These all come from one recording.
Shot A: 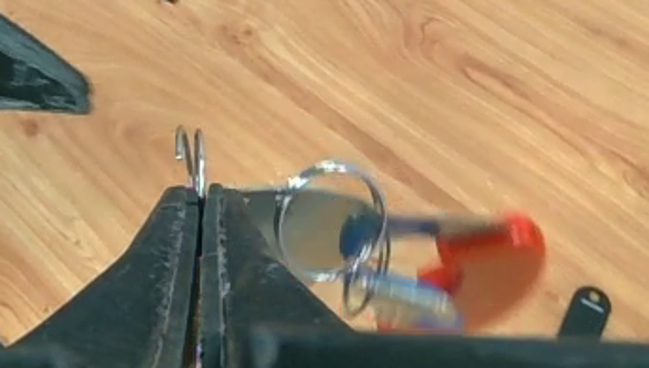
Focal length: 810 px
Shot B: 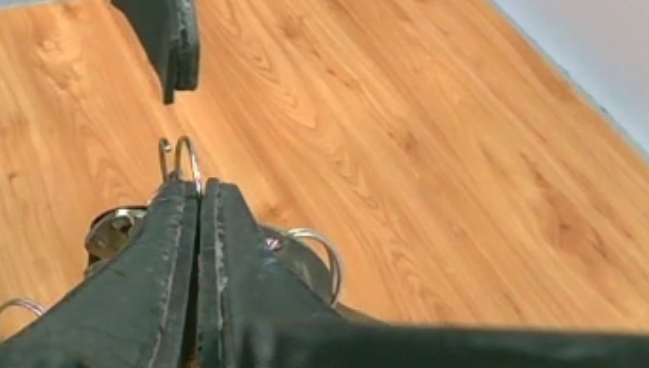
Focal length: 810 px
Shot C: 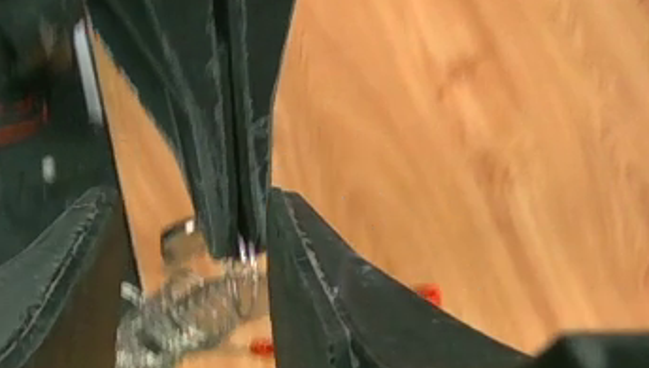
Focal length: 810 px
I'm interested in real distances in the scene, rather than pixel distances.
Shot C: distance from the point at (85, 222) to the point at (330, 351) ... 5cm
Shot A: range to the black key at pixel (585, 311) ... 52cm
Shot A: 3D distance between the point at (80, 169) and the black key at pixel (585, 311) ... 34cm
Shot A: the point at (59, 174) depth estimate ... 56cm
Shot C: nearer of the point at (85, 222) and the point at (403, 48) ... the point at (85, 222)
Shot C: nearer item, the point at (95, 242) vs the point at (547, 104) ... the point at (95, 242)
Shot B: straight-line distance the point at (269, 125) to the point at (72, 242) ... 23cm
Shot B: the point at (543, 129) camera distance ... 89cm
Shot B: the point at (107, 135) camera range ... 71cm
